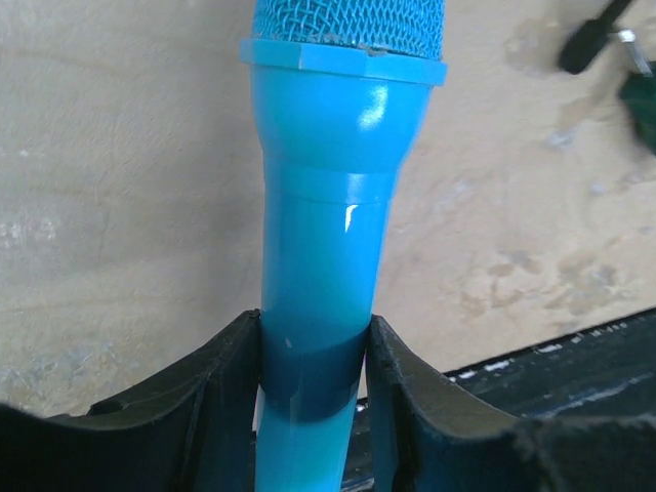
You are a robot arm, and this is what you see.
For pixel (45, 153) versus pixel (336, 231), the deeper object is pixel (45, 153).
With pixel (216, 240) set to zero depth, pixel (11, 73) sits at -4.6 cm.
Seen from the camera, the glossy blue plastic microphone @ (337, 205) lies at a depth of 10.7 cm.
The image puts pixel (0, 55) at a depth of 13.6 cm.
